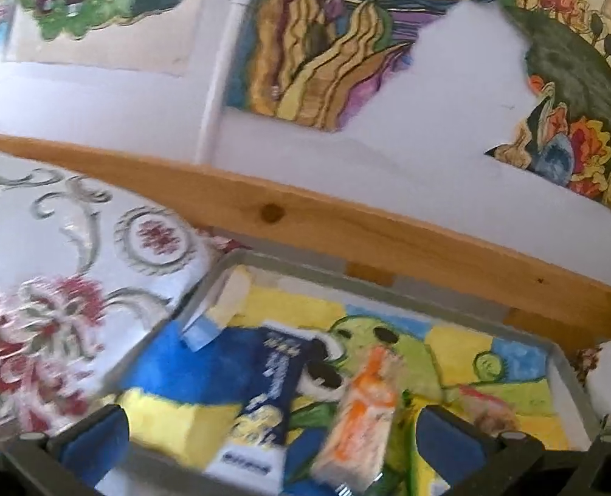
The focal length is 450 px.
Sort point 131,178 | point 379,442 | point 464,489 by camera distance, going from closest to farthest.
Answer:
point 464,489, point 379,442, point 131,178

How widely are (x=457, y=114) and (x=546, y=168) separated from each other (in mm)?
124

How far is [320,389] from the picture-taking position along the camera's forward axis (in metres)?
0.33

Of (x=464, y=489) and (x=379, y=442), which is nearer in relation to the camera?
(x=464, y=489)

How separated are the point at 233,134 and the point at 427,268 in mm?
246

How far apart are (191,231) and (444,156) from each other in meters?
0.28

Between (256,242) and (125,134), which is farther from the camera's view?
(125,134)

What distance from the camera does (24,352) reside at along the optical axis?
0.746 feet

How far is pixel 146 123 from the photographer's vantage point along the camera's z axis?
0.47m

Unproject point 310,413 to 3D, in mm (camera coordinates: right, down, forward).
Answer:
(5, 116, 302)

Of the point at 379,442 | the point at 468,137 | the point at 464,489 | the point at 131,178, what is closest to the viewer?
the point at 464,489

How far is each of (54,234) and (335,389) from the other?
0.781 feet

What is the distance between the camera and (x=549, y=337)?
0.43 m

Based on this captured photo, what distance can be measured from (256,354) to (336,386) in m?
0.07

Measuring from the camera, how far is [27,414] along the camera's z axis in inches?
8.11

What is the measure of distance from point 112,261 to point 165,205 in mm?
133

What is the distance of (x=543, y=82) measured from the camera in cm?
44.1

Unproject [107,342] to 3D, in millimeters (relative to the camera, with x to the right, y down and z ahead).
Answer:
(-126, 58, 262)

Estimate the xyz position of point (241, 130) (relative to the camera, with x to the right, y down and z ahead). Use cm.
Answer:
(-6.7, -12.8, 47.3)

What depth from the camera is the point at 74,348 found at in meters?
0.25

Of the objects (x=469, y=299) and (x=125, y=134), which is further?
(x=125, y=134)

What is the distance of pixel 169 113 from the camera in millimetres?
468

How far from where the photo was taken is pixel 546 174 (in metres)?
0.47
